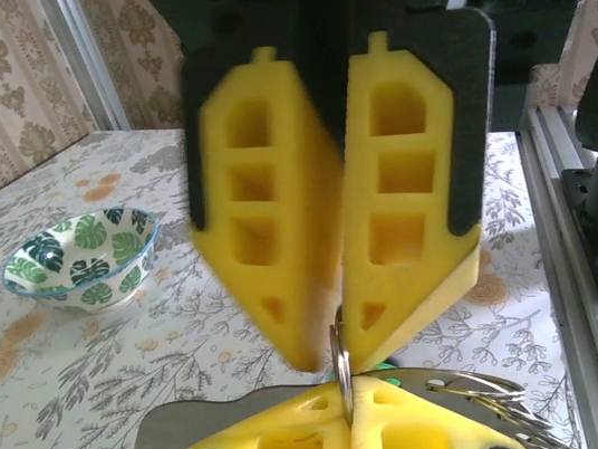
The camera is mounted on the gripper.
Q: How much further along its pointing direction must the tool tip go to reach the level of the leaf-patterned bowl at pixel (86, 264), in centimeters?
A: The leaf-patterned bowl at pixel (86, 264): 29.1 cm.
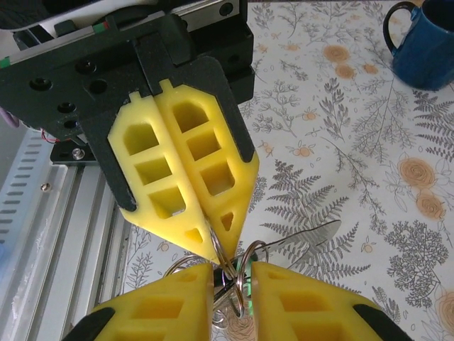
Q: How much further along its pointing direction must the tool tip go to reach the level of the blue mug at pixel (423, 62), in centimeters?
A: The blue mug at pixel (423, 62): 30.5 cm.
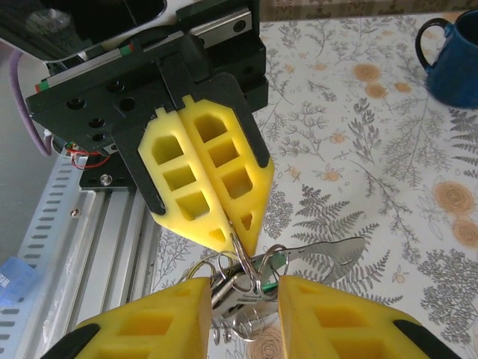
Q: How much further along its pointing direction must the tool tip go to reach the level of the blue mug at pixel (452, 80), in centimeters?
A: The blue mug at pixel (452, 80): 30.4 cm.
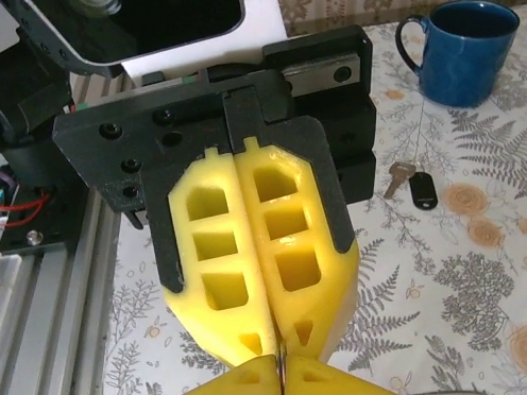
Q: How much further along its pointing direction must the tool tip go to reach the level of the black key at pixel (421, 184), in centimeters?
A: The black key at pixel (421, 184): 30.1 cm.
